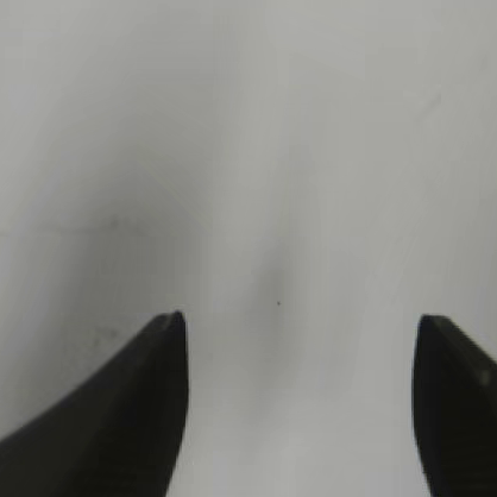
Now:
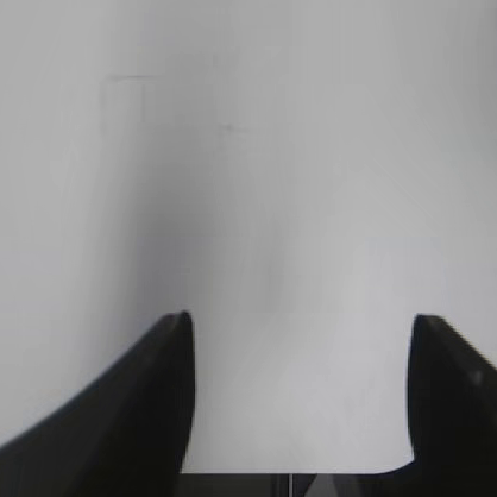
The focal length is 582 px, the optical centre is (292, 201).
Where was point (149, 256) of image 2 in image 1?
out of view
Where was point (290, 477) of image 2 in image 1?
out of view
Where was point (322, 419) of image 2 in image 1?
out of view
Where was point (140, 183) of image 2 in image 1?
out of view
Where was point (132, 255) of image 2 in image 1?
out of view
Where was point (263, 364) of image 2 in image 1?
out of view
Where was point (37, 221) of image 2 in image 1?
out of view
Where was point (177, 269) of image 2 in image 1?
out of view
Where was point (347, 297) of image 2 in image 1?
out of view
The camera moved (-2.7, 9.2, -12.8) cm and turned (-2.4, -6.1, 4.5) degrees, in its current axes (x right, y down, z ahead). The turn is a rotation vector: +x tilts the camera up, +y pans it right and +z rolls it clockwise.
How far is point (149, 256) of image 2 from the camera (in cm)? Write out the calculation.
Same point in image 1: out of view, so can't triangulate
Depth ≈ 36.7 cm
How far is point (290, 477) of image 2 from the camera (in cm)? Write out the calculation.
Same point in image 1: out of view, so can't triangulate
Depth ≈ 35.9 cm
